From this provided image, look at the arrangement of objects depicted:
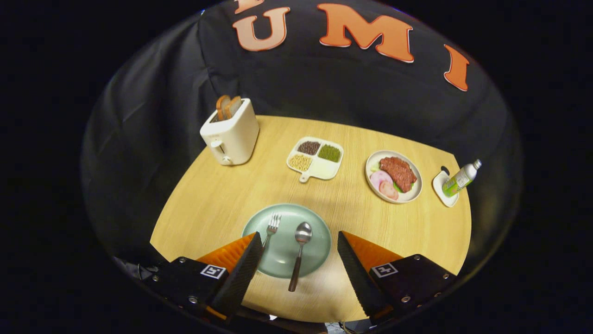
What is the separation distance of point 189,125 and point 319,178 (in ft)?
2.833

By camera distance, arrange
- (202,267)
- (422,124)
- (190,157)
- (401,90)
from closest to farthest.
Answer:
(202,267)
(401,90)
(422,124)
(190,157)

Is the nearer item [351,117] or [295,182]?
[295,182]

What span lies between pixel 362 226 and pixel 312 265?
171 mm

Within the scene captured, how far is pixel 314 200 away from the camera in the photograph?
16.31 inches

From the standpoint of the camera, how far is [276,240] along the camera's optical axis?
0.336m

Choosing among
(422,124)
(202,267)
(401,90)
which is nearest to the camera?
(202,267)

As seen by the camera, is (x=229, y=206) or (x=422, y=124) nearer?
(x=229, y=206)

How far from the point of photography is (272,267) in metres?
0.287

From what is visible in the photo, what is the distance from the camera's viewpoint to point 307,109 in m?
0.691

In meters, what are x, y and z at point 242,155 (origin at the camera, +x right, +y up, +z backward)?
(-0.189, 0.067, -0.476)

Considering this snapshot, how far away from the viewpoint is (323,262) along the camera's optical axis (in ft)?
0.901

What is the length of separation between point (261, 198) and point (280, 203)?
0.079 m

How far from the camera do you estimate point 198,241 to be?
325 mm

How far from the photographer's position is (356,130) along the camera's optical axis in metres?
0.629

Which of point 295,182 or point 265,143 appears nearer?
point 295,182

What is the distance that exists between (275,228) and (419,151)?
2.223ft

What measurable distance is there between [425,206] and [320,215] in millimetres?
353

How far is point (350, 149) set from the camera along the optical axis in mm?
546

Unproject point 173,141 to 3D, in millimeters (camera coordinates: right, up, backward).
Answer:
(-821, 233, -711)

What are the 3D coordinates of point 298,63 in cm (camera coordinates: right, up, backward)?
(-0.9, 51.5, -46.5)

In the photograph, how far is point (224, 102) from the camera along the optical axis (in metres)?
0.374

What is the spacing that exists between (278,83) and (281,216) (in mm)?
650
